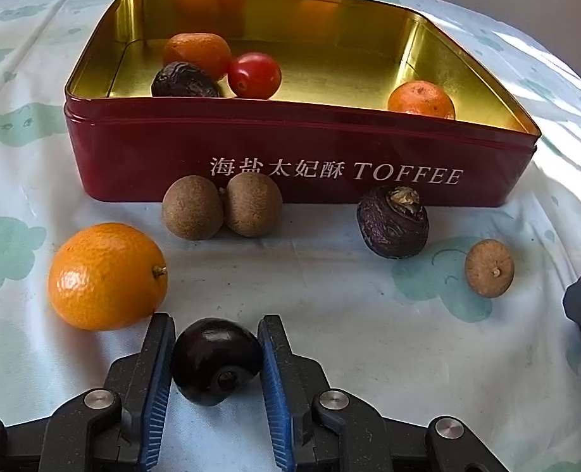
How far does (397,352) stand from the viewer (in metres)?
0.138

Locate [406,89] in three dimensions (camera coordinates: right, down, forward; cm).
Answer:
(7.0, -8.3, 20.9)

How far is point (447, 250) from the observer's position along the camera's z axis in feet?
0.581

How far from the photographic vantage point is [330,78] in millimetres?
261

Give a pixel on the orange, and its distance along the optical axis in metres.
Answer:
(106, 276), 0.099 metres

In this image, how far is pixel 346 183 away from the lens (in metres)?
0.171

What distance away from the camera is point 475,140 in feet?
0.538

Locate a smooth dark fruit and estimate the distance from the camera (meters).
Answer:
(214, 360), 0.104 meters

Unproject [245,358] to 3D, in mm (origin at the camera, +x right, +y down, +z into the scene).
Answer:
(-12, 35, 107)

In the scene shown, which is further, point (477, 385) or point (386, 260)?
point (386, 260)

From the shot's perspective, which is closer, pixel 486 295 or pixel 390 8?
pixel 486 295

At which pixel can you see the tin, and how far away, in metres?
(300, 162), 0.158 metres

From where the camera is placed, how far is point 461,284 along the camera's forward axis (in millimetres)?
165

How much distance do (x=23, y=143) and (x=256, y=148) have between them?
129 mm

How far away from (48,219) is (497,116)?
253 millimetres

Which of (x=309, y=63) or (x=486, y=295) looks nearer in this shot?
(x=486, y=295)

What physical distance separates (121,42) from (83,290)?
204 mm

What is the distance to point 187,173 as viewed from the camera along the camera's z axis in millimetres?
151

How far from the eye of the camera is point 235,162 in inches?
5.96

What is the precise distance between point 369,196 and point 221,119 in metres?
0.069
